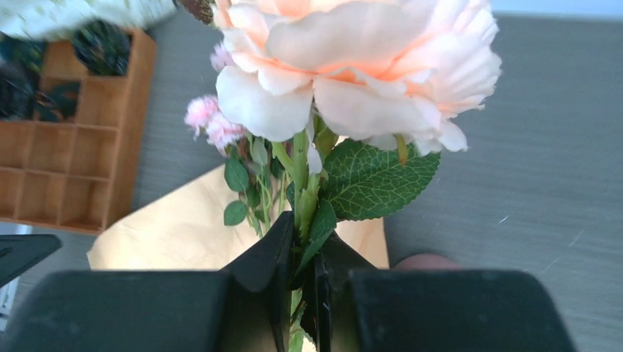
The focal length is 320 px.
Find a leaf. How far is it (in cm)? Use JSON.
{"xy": [234, 214], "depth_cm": 44.7}
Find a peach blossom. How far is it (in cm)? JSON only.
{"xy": [392, 62], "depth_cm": 6.8}
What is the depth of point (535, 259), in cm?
42.7
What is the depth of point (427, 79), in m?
0.070
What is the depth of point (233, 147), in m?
0.451
